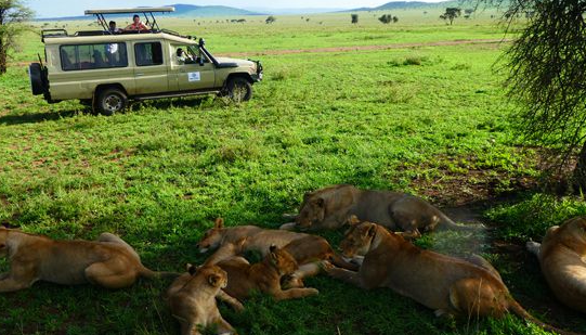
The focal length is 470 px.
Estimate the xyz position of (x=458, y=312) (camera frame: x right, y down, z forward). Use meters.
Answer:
(1.48, 1.30, 4.29)

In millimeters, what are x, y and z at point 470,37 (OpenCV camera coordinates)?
(16465, -12076, 43916)

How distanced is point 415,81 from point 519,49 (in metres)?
11.7

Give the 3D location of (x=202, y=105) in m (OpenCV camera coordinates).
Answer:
(-2.83, -1.92, 14.50)

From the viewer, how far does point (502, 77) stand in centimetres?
1858

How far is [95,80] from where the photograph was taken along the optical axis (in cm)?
1321

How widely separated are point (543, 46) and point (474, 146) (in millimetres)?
3725

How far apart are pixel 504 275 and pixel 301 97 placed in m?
11.4

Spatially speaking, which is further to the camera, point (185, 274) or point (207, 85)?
point (207, 85)

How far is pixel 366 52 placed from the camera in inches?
1257

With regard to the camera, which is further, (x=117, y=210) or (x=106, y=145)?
(x=106, y=145)

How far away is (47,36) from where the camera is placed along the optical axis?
42.6ft

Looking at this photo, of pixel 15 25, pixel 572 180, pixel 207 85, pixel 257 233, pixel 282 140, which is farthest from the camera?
pixel 15 25

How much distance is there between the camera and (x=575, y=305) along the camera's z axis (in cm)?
442

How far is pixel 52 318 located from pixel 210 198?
3.23 meters

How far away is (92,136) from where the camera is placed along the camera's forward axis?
1146 cm

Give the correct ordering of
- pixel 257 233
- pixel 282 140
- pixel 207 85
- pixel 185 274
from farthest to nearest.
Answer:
pixel 207 85, pixel 282 140, pixel 257 233, pixel 185 274

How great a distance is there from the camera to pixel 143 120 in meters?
12.8

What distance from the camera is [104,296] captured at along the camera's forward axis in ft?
15.7

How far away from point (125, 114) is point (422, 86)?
34.0ft

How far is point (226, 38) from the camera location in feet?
176

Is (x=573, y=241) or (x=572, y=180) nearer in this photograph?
(x=573, y=241)

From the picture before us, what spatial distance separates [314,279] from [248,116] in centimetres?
845
